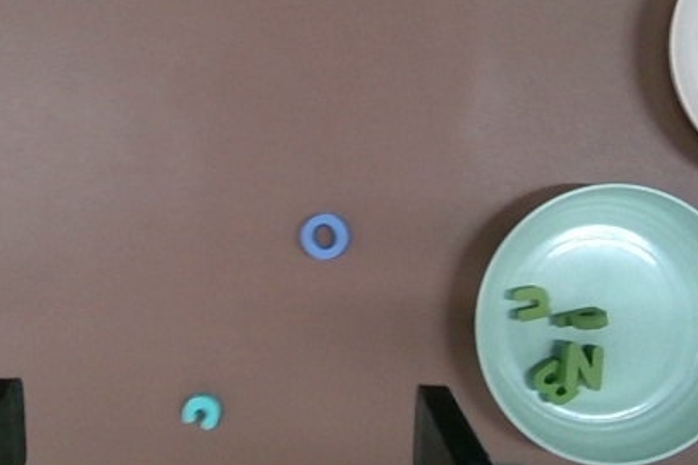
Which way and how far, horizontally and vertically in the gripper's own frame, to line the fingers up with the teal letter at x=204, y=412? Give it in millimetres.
Move the gripper 32 millimetres left and 145 millimetres down.

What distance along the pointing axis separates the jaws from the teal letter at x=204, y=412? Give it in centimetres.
Approx. 30.6 centimetres.

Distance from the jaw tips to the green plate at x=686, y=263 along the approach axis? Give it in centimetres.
Approx. 31.1 centimetres.

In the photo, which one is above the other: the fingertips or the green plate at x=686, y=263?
The green plate at x=686, y=263 appears above the fingertips in the photo.

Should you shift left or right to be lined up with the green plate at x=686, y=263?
Easy: right.

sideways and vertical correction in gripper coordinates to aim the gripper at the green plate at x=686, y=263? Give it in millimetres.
In the tool frame, pointing the fingers straight at the green plate at x=686, y=263 calls for a shift of 316 millimetres right and 36 millimetres down.

